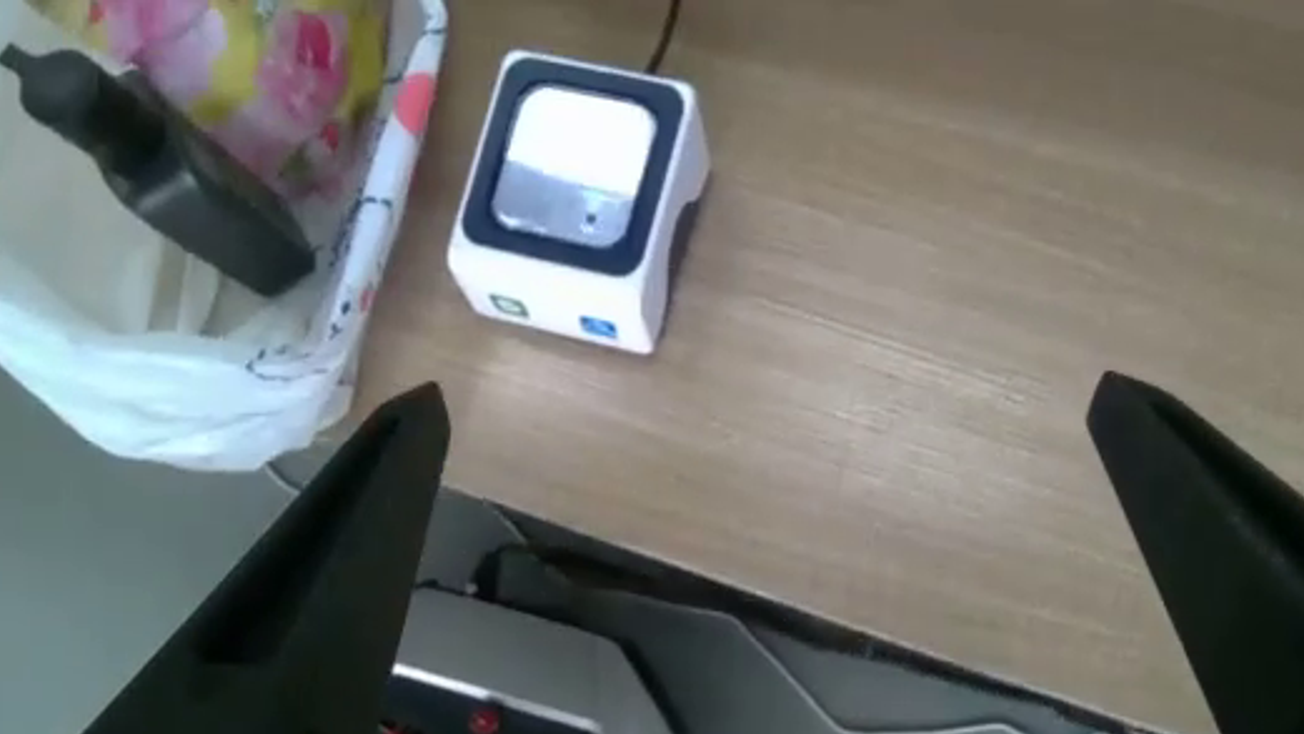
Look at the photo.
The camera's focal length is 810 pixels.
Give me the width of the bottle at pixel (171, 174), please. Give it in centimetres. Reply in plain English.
The width of the bottle at pixel (171, 174) is 4.3 centimetres.
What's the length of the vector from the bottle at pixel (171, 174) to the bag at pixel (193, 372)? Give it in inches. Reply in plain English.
Going straight from the bottle at pixel (171, 174) to the bag at pixel (193, 372) covers 3.3 inches.
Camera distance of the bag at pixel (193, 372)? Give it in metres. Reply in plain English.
Looking through the camera, the bag at pixel (193, 372) is about 0.329 metres away.
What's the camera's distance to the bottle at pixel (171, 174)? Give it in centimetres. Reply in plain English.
From where the picture was taken, the bottle at pixel (171, 174) is about 33.3 centimetres away.
